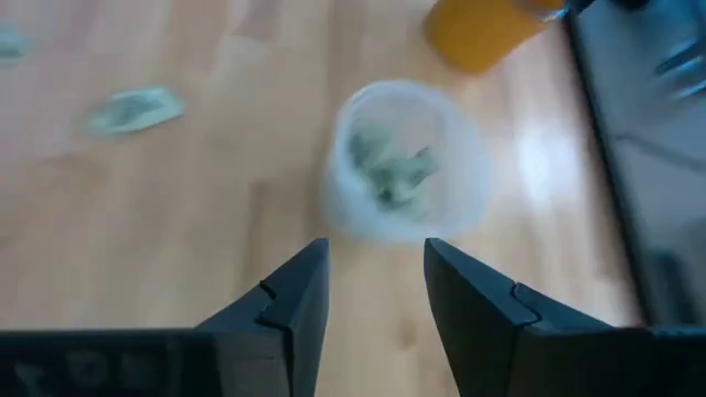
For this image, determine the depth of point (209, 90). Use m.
0.270 meters
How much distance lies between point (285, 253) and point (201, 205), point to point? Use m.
0.064 meters
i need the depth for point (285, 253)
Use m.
0.251 meters
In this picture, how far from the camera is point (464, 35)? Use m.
0.361 meters
